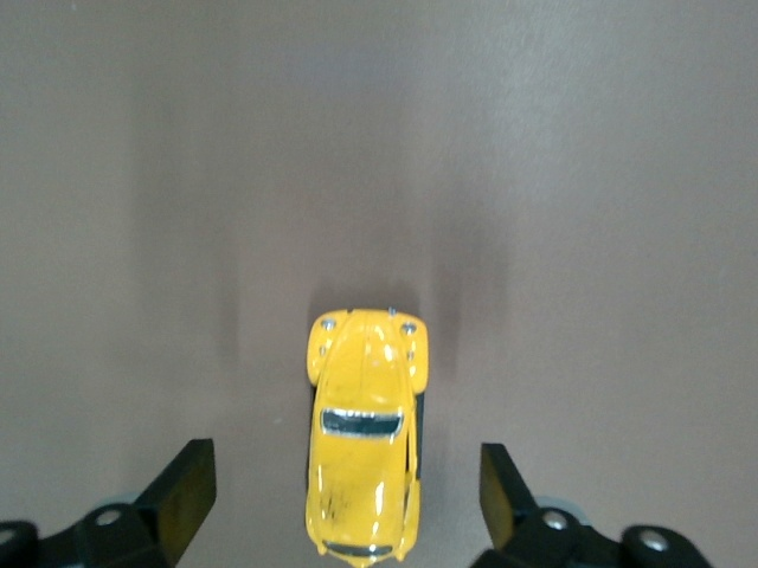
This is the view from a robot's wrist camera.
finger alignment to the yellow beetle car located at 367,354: Right by 0.6 centimetres, up by 3.4 centimetres
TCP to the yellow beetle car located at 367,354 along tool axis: 0.9 centimetres
